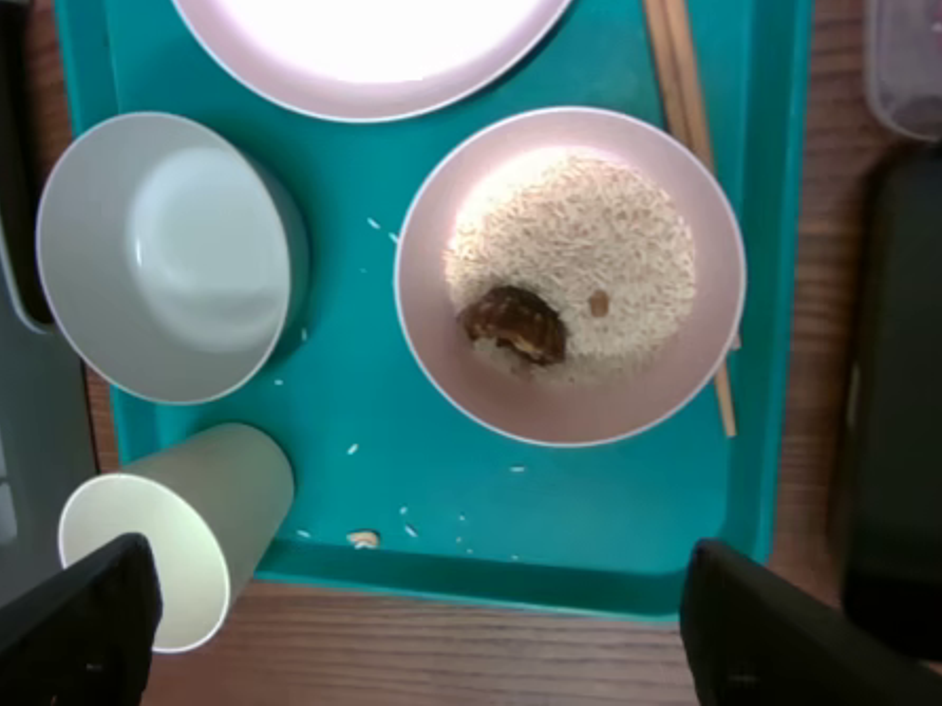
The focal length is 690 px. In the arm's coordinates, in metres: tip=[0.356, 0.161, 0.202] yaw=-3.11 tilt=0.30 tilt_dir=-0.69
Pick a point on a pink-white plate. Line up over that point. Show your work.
Pink-white plate: at (364, 30)
Going straight down, the gripper lands at: (525, 312)
Offset right in the picture ≈ -0.072 m
Offset up in the picture ≈ 0.107 m
Picture right, in the arm's axes = (cos(yaw), sin(yaw)) = (cos(-3.11), sin(-3.11)) = (-1.000, -0.032)
Picture up, in the arm's axes = (-sin(yaw), cos(yaw)) = (0.032, -1.000)
Move = offset right × picture right + offset up × picture up = -0.072 × (-1.000, -0.032) + 0.107 × (0.032, -1.000) = (0.075, -0.105) m
New position = tip + move = (0.356, 0.161) + (0.075, -0.105) = (0.431, 0.056) m
Length of the move = √(0.075² + (-0.105)²) = 0.129 m
Lined up before moving (within 0.02 m)? 0.129 ≥ 0.02, so no
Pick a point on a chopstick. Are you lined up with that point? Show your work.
Chopstick: at (683, 100)
Going straight down, the gripper lands at: (525, 312)
Offset right in the picture ≈ 0.053 m
Offset up in the picture ≈ 0.078 m
Picture right, in the arm's axes = (cos(yaw), sin(yaw)) = (cos(-3.11), sin(-3.11)) = (-1.000, -0.032)
Picture up, in the arm's axes = (-sin(yaw), cos(yaw)) = (0.032, -1.000)
Move = offset right × picture right + offset up × picture up = 0.053 × (-1.000, -0.032) + 0.078 × (0.032, -1.000) = (-0.051, -0.080) m
New position = tip + move = (0.356, 0.161) + (-0.051, -0.080) = (0.305, 0.081) m
Length of the move = √((-0.051)² + (-0.080)²) = 0.095 m
Lined up (within 0.02 m)? 0.095 ≥ 0.02, so no
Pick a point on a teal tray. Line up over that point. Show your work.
Teal tray: at (564, 535)
Going straight down, the gripper lands at: (525, 312)
Offset right in the picture ≈ 0.020 m
Offset up in the picture ≈ -0.108 m
Picture right, in the arm's axes = (cos(yaw), sin(yaw)) = (cos(-3.11), sin(-3.11)) = (-1.000, -0.032)
Picture up, in the arm's axes = (-sin(yaw), cos(yaw)) = (0.032, -1.000)
Move = offset right × picture right + offset up × picture up = 0.020 × (-1.000, -0.032) + (-0.108) × (0.032, -1.000) = (-0.023, 0.107) m
New position = tip + move = (0.356, 0.161) + (-0.023, 0.107) = (0.333, 0.268) m
Length of the move = √((-0.023)² + 0.107²) = 0.109 m
Lined up before moving (within 0.02 m)? 0.109 ≥ 0.02, so no
